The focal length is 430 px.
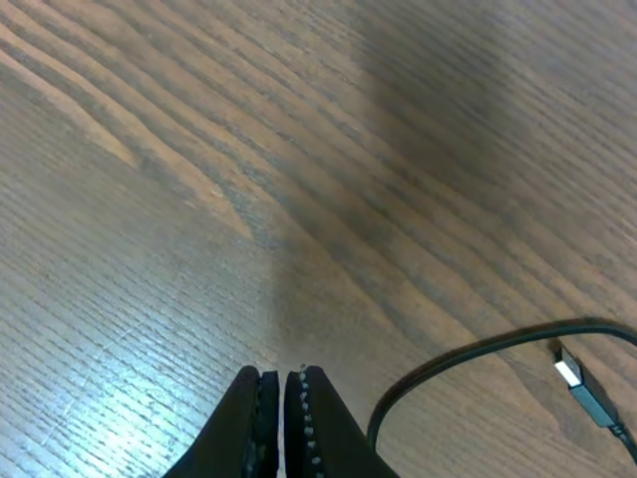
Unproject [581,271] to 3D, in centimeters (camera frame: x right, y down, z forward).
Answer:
(12.0, 1.5, 20.6)

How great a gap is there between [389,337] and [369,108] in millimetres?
104

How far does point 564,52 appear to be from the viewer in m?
0.216

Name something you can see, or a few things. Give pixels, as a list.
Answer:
- black cable (457, 356)

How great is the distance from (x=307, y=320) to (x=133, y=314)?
0.075 metres

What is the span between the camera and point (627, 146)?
0.215 meters

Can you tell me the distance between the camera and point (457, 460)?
191 millimetres

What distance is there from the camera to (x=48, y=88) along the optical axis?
18.3cm

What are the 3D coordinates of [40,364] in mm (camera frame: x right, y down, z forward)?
(-118, 53, 172)

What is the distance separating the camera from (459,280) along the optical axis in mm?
199

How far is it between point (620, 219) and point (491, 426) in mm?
113

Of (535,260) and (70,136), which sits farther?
(535,260)

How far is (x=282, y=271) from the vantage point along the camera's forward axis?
189 mm

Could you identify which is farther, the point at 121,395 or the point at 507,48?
the point at 507,48

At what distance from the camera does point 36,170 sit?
17.9cm

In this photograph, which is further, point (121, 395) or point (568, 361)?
point (568, 361)

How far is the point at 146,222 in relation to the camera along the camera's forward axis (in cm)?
18.3

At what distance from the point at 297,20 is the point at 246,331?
0.145 meters
